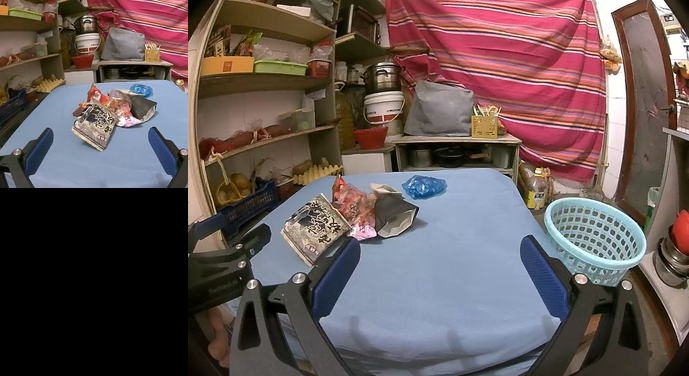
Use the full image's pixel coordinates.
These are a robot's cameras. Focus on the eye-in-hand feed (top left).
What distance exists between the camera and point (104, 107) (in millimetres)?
323

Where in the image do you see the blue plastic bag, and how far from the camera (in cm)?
[141, 90], 46.8 cm

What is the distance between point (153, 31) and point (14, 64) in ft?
4.927

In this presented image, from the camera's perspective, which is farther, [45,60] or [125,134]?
[45,60]

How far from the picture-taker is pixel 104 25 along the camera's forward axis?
1.324 m

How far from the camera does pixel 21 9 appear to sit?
516 mm

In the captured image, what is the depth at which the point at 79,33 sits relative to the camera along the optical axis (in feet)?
3.973

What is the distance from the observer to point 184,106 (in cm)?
35.5

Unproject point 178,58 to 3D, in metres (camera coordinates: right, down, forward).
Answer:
(1.151, -0.486, 1.205)

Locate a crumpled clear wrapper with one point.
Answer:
(119, 105)

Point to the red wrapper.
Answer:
(97, 95)

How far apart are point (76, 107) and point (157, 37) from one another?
1382 mm

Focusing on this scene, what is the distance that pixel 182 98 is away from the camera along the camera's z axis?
41.0cm

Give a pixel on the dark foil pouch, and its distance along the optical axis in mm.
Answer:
[143, 109], 319 mm

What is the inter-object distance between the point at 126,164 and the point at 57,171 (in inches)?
5.88

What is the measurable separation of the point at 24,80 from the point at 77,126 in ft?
2.952

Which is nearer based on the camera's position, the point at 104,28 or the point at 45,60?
the point at 45,60

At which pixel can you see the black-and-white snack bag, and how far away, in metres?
(95, 123), 0.275 metres

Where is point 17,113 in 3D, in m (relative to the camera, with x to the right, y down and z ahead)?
(-0.471, 0.117, 0.593)

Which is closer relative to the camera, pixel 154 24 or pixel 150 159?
pixel 150 159

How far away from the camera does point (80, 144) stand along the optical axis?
274 mm

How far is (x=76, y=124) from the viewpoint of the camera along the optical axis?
0.845ft

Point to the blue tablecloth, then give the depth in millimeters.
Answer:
[118,168], 198 millimeters
